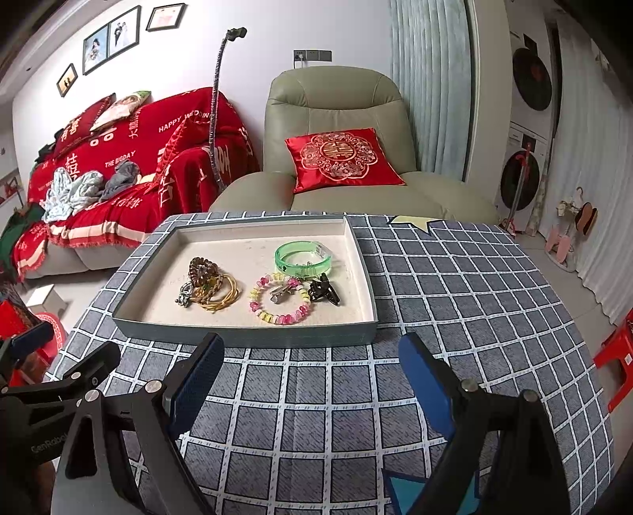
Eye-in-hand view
Operator: How much distance separates the camera from the checked bench at pixel <455, 301>? No need to be exact. Answer in a sentence.
Robot: That's 26 cm.
Operator: If I'm looking through this camera, how far away is the surface at <345, 437>? No need to be exact. Tell me briefly.
Robot: About 16 cm from the camera.
Operator: Estimate how far from the lens the surface at <347, 110> is. No need to be exact. Tell me briefly.
Robot: 103 cm or so.
Operator: Check which of the surface at <234, 341> and the surface at <260, 227> is farther from the camera. Answer in a sentence.
Robot: The surface at <260, 227> lies farther out.
Operator: Is it more than 20 cm from the camera to the surface at <148, 280>?
Robot: yes
Operator: the depth at the surface at <238, 103>? No need to be exact. Tell me briefly.
Robot: Maybe 132 cm.
Operator: Is the surface at <124, 136> nearer than 50 cm to the camera or not?
Robot: no
